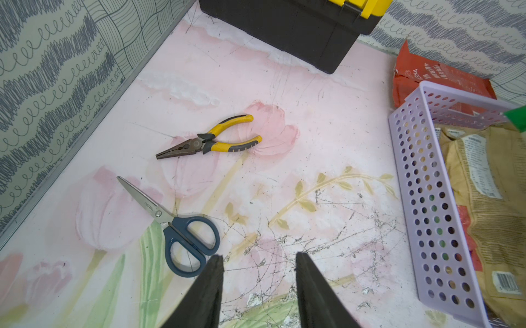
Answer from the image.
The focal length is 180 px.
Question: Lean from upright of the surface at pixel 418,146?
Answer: 7 deg

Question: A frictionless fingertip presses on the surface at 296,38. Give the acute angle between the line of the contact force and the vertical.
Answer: 82 deg

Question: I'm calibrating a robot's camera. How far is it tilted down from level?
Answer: 66 deg

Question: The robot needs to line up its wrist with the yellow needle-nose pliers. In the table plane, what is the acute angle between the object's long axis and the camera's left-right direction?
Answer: 17 deg

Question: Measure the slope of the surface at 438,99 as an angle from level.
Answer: 87 deg

